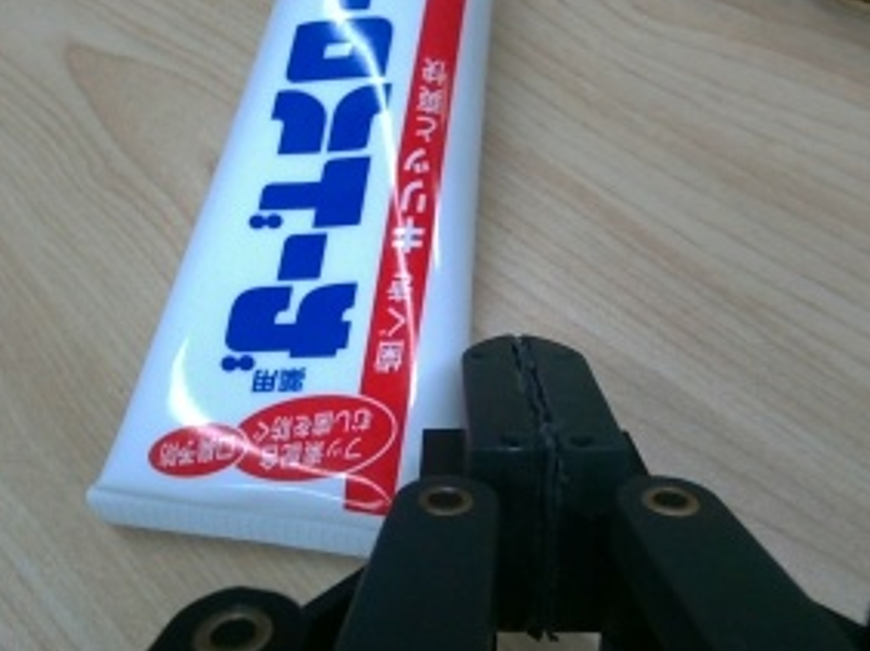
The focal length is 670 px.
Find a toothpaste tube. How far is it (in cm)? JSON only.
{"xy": [297, 384], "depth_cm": 10.5}
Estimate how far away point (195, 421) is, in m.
0.106
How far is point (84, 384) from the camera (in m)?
0.126
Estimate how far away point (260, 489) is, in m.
0.103
